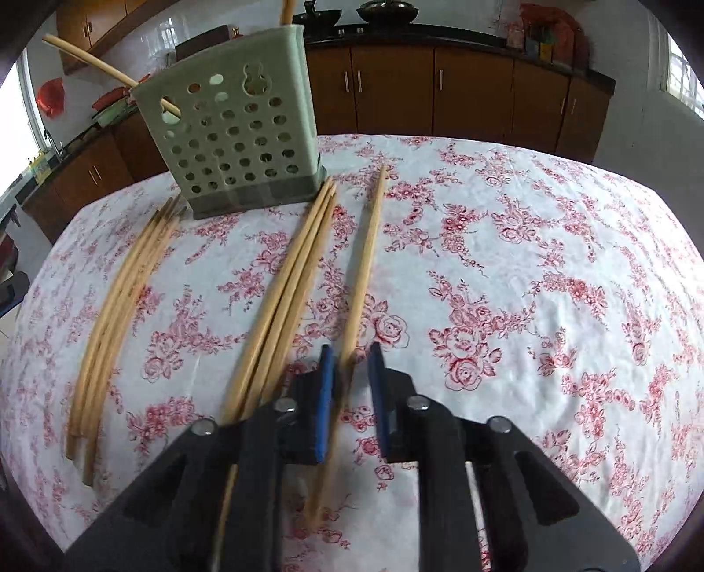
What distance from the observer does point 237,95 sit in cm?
13.8

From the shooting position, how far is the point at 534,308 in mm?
139

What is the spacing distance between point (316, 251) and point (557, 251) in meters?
0.19

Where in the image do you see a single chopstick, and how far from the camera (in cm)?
[368, 246], 17.7 cm

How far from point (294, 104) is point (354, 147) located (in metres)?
0.14

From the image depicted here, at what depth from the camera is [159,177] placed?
1.012ft

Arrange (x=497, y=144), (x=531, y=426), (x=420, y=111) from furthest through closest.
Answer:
(x=420, y=111) → (x=497, y=144) → (x=531, y=426)

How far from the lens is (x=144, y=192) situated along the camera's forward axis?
28.9 centimetres

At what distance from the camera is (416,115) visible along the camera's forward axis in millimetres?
1124

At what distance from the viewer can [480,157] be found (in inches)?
10.12

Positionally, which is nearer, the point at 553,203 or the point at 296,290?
the point at 296,290

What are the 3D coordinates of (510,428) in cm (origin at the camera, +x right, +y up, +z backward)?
(4.8, -4.2, -6.2)

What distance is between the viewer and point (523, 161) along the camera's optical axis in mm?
257

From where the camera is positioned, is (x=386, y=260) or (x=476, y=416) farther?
(x=386, y=260)

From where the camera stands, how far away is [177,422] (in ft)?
0.37

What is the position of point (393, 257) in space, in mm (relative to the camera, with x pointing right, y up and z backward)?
(28, 19, -173)

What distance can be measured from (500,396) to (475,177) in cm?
20.6

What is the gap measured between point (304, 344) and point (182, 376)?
0.08 m

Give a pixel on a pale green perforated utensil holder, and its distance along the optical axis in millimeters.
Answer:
(237,132), 165 millimeters
